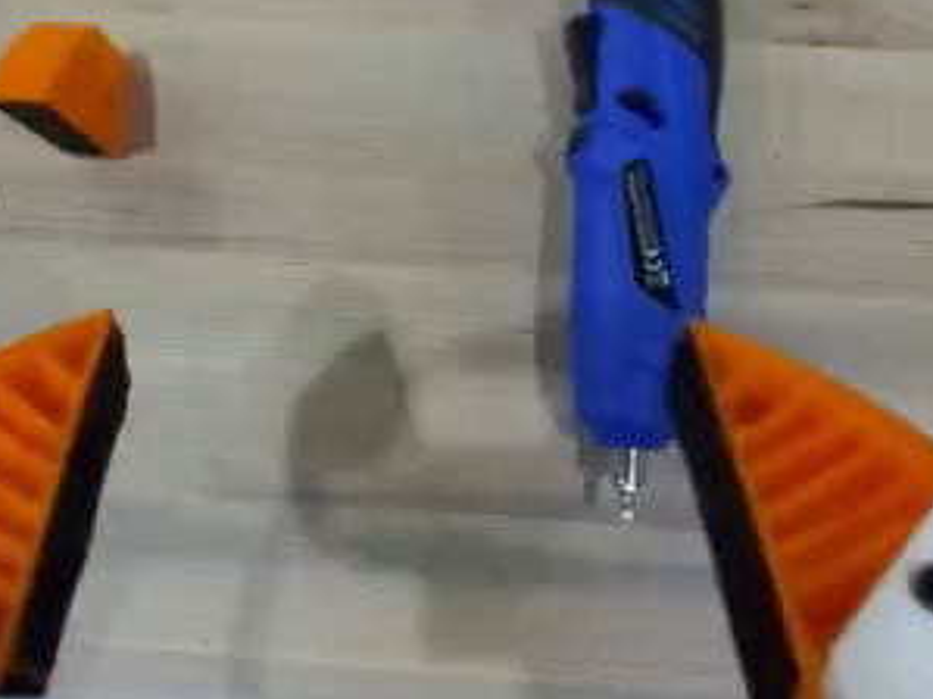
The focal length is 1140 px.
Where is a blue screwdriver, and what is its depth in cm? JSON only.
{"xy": [647, 35], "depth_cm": 38.9}
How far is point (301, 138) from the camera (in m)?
0.429
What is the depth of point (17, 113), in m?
0.377
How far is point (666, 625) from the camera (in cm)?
40.7
